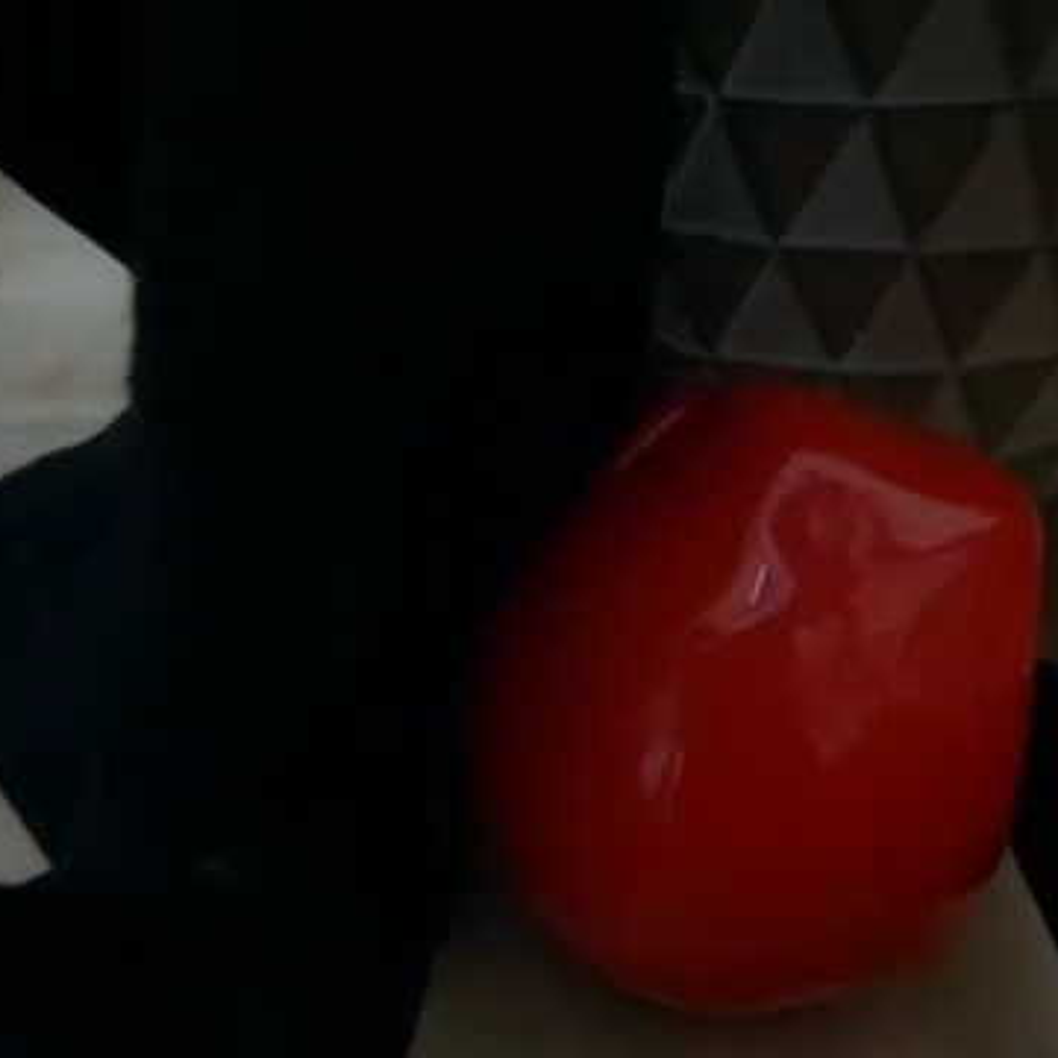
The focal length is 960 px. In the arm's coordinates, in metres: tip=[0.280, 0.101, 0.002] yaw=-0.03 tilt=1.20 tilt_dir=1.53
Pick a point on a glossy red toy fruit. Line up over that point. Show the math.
Glossy red toy fruit: at (762, 692)
Going straight down, the gripper lands at: (732, 704)
Offset right in the image ≈ -0.002 m
Offset up in the image ≈ -0.023 m
Image right, in the arm's axes = (cos(yaw), sin(yaw)) = (cos(-0.03), sin(-0.03)) = (1.000, -0.030)
Image up, in the arm's axes = (-sin(yaw), cos(yaw)) = (0.030, 1.000)
Move = offset right · image right + offset up · image up = -0.002 · (1.000, -0.030) + (-0.023) · (0.030, 1.000) = (-0.003, -0.023) m
Goal = tip + move = (0.280, 0.101) + (-0.003, -0.023) = (0.277, 0.078) m
Length of the move = √((-0.003)² + (-0.023)²) = 0.023 m
Lined up before moving (within 0.02 m)? 0.023 ≥ 0.02, so no
